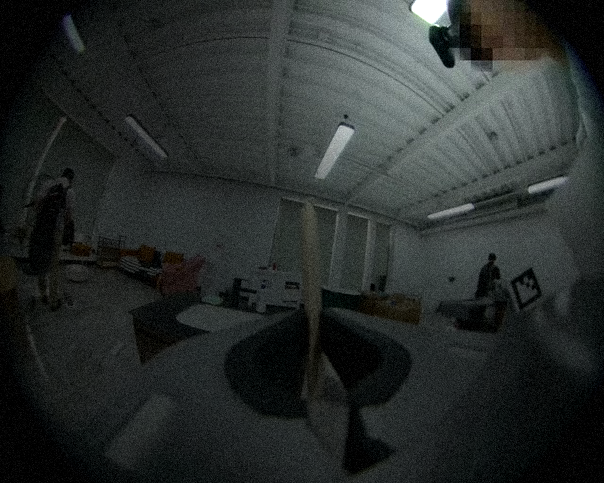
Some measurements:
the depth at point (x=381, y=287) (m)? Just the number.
4.04
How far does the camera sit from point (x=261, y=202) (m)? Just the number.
3.44
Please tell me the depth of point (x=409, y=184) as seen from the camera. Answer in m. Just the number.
2.53
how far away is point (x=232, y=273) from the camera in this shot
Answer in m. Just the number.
3.03
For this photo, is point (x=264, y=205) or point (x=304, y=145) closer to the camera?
point (x=304, y=145)
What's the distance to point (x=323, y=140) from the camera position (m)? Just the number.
2.01
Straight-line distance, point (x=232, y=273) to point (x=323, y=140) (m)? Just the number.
3.26
